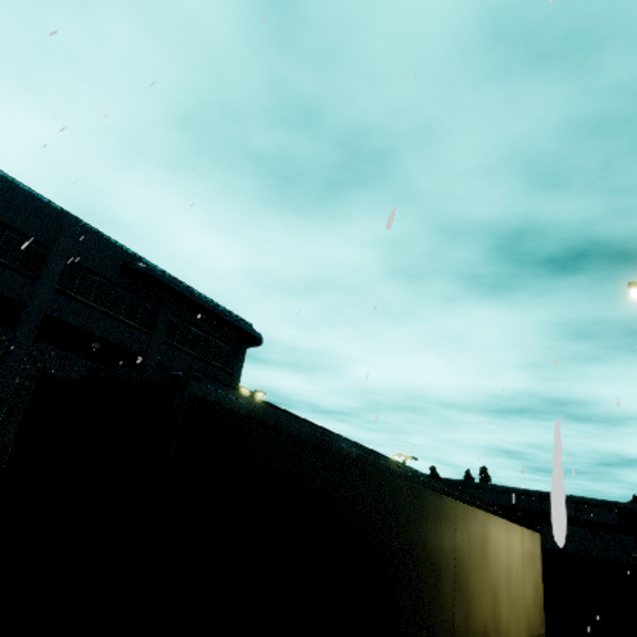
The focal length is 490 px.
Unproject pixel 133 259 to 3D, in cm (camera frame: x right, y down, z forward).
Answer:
(-1159, -379, 2898)

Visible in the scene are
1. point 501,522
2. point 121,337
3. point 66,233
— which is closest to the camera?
point 501,522

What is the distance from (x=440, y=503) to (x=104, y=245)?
24105 mm

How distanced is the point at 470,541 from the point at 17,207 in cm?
2405

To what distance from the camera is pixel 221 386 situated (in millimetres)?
5002

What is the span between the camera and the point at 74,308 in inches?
1003

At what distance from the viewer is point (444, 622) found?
945cm

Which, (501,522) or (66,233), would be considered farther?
(66,233)

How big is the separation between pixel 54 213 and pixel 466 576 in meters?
24.5

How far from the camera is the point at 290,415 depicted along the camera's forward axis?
600cm

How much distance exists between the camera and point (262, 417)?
5468mm

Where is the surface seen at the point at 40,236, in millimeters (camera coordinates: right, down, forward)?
(-14747, -4386, 23831)

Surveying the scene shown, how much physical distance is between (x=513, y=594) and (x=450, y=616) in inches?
175

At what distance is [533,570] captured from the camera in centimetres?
1528

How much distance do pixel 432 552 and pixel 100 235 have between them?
80.9ft

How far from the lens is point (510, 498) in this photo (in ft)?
232

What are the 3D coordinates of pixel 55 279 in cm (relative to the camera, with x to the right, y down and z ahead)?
(-1403, -215, 2435)

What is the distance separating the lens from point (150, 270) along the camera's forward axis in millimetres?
28538

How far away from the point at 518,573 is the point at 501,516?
1879 millimetres

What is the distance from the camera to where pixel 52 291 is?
79.4ft

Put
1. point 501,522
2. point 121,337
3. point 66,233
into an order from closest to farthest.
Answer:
point 501,522, point 66,233, point 121,337

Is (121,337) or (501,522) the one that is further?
(121,337)
